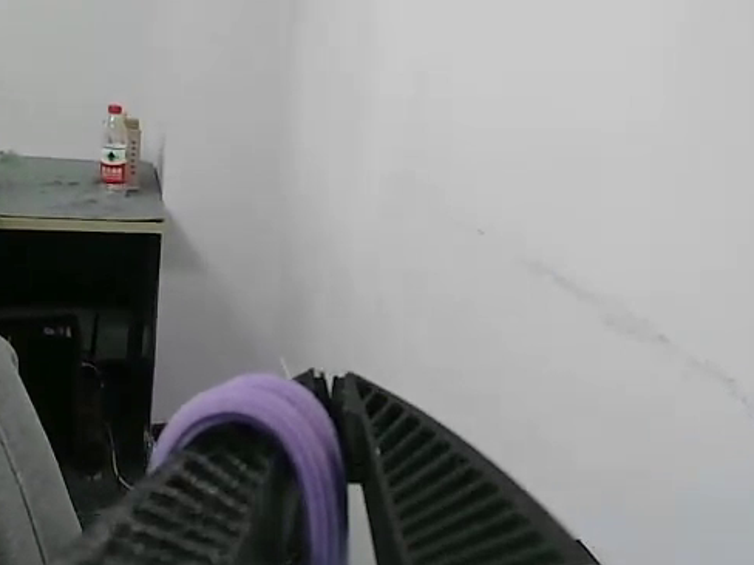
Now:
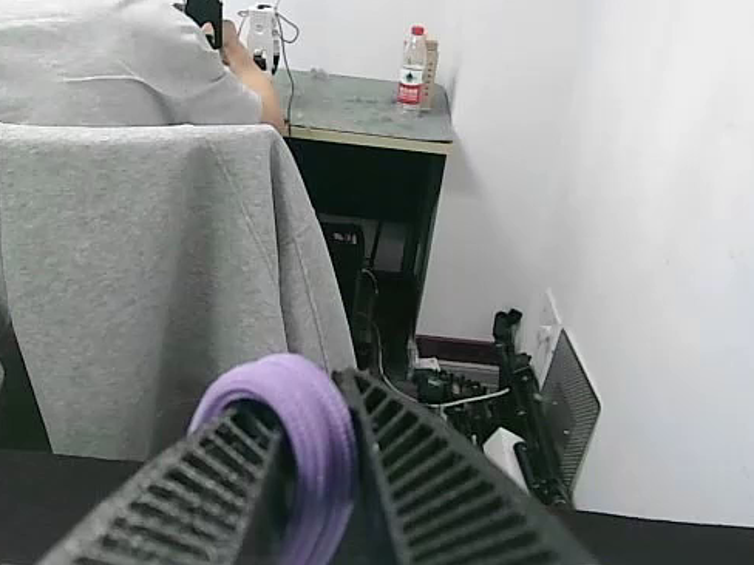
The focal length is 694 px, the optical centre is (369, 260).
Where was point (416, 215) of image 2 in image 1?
[136, 298]
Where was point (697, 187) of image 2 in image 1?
[391, 246]
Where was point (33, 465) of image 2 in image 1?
out of view
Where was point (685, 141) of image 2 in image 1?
[376, 205]
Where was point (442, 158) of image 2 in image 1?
[157, 237]
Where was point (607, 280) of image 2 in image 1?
[330, 341]
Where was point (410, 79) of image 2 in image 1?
[112, 158]
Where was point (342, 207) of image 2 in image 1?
[50, 298]
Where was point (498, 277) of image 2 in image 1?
[230, 351]
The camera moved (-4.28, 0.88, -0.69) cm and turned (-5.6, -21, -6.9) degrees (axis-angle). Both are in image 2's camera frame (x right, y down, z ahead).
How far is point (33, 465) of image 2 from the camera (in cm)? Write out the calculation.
Same point in image 1: out of view, so can't triangulate
Estimated depth ≈ 58.0 cm
